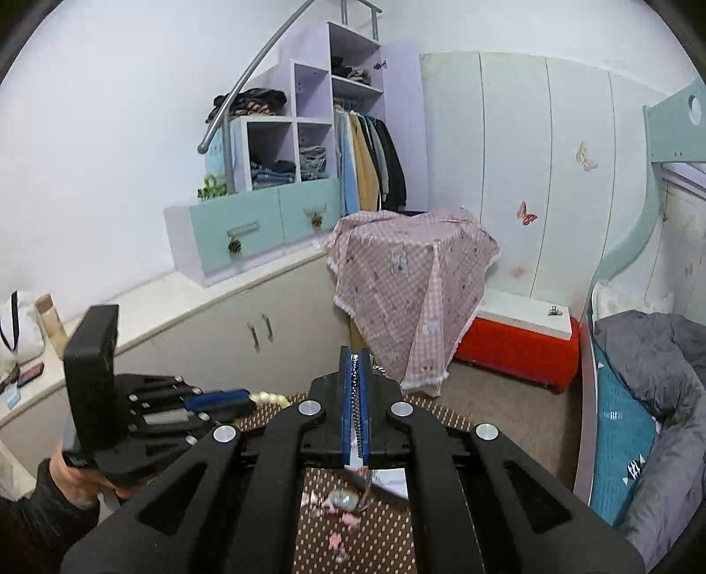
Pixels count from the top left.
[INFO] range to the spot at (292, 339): 1102 millimetres.
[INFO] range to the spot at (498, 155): 1221 millimetres.
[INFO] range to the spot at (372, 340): 1245 millimetres.
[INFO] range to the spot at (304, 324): 1140 millimetres.
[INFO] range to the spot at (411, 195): 1556 millimetres.
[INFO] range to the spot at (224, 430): 65 millimetres.
